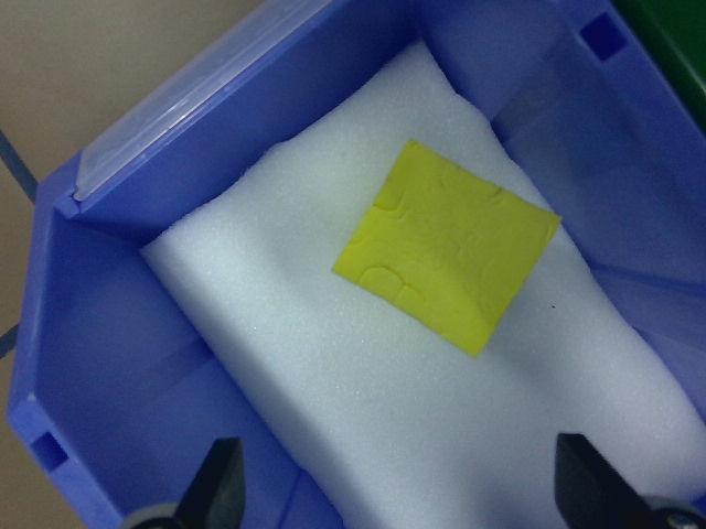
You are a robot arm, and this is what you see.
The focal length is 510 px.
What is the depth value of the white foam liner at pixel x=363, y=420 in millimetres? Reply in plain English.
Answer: Measured from the camera, the white foam liner at pixel x=363, y=420 is 250 mm away.
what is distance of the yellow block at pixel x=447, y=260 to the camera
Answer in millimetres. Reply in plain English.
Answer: From the look of it, the yellow block at pixel x=447, y=260 is 183 mm from the camera.
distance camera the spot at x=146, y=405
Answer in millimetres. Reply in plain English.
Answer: The range from the camera to the spot at x=146, y=405 is 190 mm.
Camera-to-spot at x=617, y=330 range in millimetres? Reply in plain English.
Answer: The spot at x=617, y=330 has a depth from the camera of 239 mm.
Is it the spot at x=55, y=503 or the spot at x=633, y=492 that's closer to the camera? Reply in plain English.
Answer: Looking at the spot at x=55, y=503 and the spot at x=633, y=492, the camera sits closer to the spot at x=633, y=492.
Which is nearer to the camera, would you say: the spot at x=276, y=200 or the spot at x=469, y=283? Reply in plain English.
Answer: Depth-wise, of the spot at x=276, y=200 and the spot at x=469, y=283, the nearer is the spot at x=469, y=283.
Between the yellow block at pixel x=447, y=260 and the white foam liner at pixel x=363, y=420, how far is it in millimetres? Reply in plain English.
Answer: The 3D distance between the white foam liner at pixel x=363, y=420 and the yellow block at pixel x=447, y=260 comes to 107 mm.
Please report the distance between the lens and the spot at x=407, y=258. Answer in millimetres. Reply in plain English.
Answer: Along the camera's viewing axis, the spot at x=407, y=258 is 184 mm out.
